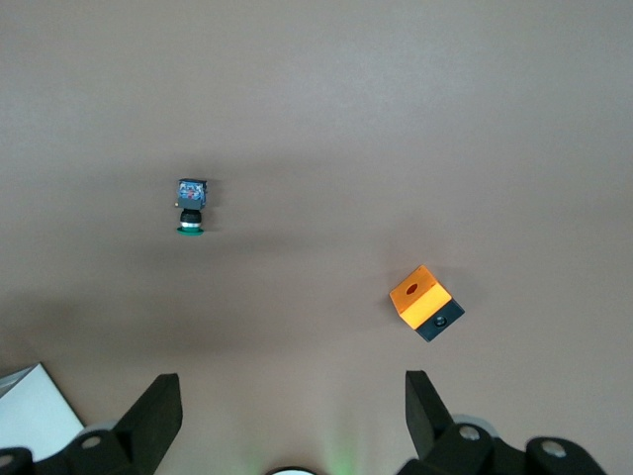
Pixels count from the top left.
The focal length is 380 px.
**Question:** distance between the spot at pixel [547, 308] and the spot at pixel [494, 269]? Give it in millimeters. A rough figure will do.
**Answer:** 122

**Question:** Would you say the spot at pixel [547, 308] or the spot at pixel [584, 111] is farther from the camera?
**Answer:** spot at pixel [547, 308]

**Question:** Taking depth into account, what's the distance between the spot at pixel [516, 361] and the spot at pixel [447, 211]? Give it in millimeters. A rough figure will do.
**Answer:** 308

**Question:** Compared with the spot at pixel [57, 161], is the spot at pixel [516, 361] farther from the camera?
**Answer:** Yes.

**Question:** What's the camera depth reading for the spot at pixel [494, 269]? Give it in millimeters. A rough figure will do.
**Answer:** 608

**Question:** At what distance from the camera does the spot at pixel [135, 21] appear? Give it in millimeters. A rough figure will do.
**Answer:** 494

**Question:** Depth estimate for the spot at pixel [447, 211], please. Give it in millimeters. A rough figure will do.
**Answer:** 578

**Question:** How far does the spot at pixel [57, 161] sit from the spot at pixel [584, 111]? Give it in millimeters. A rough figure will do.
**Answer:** 756

